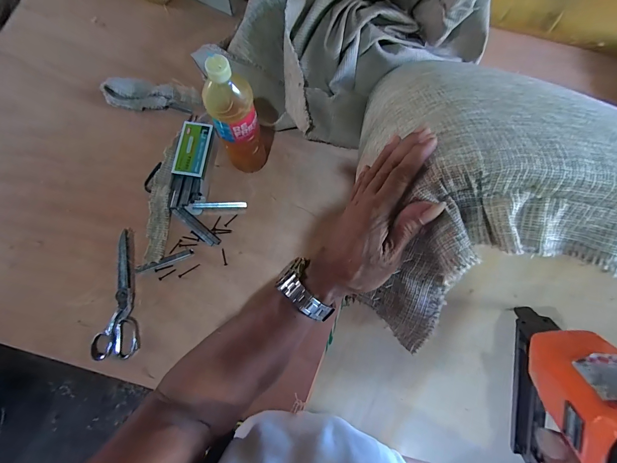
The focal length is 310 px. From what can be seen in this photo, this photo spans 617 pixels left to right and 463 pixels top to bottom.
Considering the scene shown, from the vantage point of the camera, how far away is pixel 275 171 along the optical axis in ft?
2.23

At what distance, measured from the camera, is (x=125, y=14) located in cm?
76.2

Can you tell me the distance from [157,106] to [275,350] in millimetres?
617

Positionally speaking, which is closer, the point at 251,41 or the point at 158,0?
the point at 251,41

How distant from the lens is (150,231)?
62.7 cm

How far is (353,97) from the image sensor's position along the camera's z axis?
615mm

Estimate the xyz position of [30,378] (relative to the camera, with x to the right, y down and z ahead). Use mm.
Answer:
(-1017, 535, 1122)

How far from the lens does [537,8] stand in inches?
27.61

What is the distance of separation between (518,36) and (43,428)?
1932mm

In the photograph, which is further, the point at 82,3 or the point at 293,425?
the point at 82,3

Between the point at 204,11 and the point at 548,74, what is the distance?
858 mm

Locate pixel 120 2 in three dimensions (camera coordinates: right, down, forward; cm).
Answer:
(-46.2, -56.3, 75.5)

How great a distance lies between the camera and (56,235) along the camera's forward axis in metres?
0.64

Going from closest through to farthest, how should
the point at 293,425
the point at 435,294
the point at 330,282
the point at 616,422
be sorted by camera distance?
the point at 616,422
the point at 330,282
the point at 435,294
the point at 293,425

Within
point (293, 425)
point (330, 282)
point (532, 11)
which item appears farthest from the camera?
point (532, 11)

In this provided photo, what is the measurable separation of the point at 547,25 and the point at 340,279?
2.847 feet

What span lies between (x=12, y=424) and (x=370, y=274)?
1480 millimetres

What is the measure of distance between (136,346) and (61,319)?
7.72 inches

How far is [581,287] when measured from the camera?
30.3cm

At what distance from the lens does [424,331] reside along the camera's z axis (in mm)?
332

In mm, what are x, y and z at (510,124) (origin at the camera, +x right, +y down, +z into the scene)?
(194, -102, 294)

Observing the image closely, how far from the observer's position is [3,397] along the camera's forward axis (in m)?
1.07

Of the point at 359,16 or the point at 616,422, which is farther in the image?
the point at 359,16
